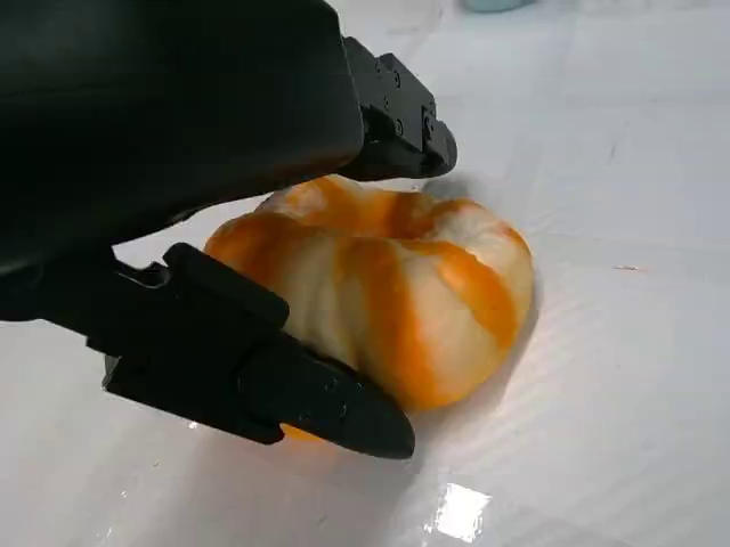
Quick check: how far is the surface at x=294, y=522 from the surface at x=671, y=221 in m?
About 0.157 m.
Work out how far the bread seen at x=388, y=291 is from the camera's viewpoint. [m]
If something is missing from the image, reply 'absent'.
About 0.116 m.
